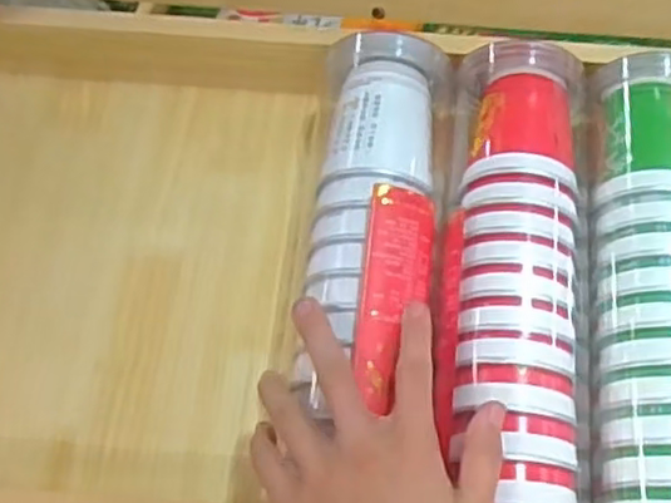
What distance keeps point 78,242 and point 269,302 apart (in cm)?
14.0

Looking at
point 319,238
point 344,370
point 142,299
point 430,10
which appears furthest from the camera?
point 430,10

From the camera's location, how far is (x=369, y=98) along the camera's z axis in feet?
1.740

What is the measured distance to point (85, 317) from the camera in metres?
0.573

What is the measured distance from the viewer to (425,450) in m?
0.409

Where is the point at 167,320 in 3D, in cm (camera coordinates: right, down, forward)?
(-10.6, 4.3, 56.6)

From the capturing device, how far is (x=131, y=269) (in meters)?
0.583

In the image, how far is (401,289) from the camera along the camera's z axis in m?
0.468

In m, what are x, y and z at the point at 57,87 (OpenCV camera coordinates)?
(-0.201, -0.121, 0.639)

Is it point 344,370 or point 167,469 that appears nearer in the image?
point 344,370

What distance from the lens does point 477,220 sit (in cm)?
49.0

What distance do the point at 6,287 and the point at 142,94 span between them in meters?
0.163

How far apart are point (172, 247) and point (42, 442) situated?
5.48 inches

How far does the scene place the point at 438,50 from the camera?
539mm

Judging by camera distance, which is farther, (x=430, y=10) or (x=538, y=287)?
(x=430, y=10)

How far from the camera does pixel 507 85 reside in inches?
21.02

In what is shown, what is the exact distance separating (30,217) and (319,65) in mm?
223

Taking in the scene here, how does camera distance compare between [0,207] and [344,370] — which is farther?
[0,207]

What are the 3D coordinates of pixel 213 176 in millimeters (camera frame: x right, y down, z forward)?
(-83, -53, 597)

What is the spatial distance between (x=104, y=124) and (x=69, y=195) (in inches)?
2.26

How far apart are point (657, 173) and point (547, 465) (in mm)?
184

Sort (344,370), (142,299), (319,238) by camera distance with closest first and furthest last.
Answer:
(344,370), (319,238), (142,299)

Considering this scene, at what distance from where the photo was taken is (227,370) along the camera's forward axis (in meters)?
0.546
